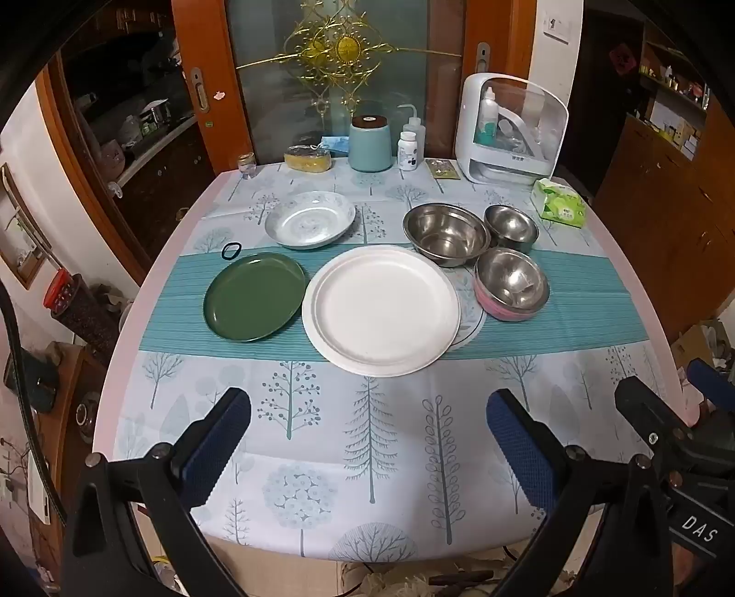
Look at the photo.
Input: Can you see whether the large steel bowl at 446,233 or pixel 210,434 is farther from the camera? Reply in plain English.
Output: Of the large steel bowl at 446,233 and pixel 210,434, the camera is farther from the large steel bowl at 446,233.
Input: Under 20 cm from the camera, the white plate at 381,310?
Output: No.
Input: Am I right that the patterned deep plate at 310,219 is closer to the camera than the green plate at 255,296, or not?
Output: No.
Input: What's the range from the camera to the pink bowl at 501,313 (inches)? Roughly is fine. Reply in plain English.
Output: The pink bowl at 501,313 lies at roughly 14 in from the camera.
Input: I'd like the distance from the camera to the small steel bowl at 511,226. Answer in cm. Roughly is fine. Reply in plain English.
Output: Seen from the camera, the small steel bowl at 511,226 lies at a depth of 47 cm.
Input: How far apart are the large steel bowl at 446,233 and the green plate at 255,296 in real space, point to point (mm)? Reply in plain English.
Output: A string stretched from the large steel bowl at 446,233 to the green plate at 255,296 would measure 352 mm.
